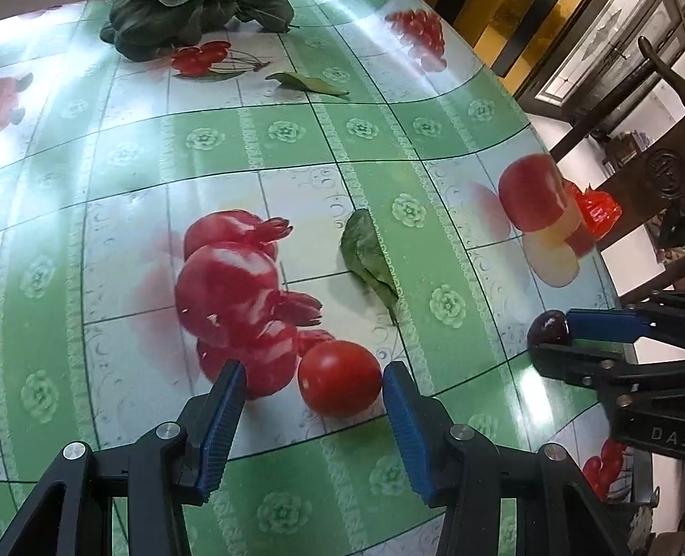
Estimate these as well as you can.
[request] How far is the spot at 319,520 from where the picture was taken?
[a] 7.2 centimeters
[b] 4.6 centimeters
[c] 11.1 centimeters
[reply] [c] 11.1 centimeters
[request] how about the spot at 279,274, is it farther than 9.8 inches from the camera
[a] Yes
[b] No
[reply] [b] No
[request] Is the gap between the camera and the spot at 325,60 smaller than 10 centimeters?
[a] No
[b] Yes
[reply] [a] No
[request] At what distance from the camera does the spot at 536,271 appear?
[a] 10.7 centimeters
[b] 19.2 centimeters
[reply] [b] 19.2 centimeters
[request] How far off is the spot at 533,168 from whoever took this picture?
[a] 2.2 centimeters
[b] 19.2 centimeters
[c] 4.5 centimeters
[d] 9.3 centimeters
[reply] [b] 19.2 centimeters
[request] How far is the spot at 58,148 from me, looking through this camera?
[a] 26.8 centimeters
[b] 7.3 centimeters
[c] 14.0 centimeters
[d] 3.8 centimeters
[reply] [c] 14.0 centimeters
